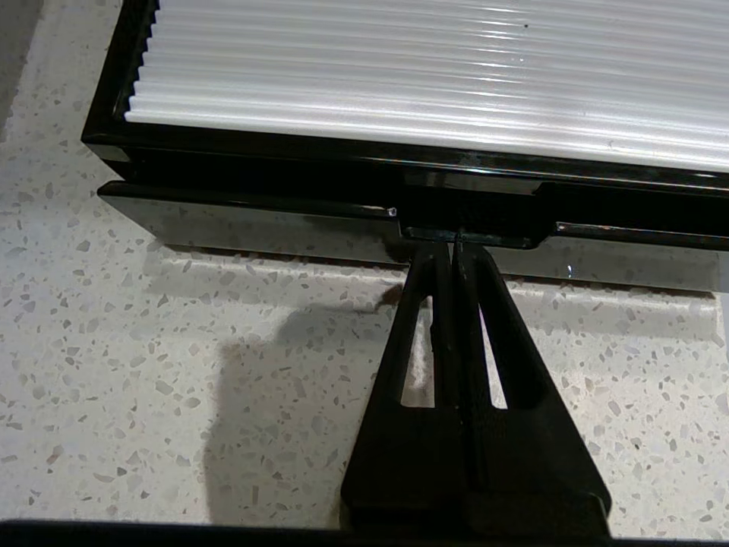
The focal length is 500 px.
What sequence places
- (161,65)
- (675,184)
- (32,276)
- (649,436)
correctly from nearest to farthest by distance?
(675,184)
(161,65)
(649,436)
(32,276)

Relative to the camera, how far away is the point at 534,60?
144mm

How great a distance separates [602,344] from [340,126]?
5.08 inches

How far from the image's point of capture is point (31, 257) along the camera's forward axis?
20.7 cm

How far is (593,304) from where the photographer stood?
0.19m

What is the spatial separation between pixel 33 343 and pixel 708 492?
0.26m

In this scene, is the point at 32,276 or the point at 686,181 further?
the point at 32,276

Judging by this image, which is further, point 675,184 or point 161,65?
point 161,65

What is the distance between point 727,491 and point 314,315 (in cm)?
16.6

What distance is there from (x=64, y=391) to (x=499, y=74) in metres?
0.19

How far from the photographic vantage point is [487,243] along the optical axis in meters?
0.15

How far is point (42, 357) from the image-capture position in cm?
19.4

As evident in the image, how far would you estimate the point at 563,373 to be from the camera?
0.18 metres

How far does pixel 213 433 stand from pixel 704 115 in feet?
0.63

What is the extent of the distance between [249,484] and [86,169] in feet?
0.48

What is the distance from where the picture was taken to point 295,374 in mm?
187

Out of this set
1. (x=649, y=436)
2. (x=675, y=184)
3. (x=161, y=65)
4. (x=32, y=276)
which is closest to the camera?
(x=675, y=184)

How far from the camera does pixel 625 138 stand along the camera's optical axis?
0.13 m

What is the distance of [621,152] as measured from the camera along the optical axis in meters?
0.13

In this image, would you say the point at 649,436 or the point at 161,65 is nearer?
the point at 161,65

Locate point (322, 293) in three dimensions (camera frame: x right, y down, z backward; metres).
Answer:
(-0.016, 0.008, -0.196)

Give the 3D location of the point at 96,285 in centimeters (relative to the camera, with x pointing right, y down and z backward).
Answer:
(-10.4, 0.5, -20.2)

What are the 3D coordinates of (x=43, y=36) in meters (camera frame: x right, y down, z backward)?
(-0.146, -0.109, -0.240)
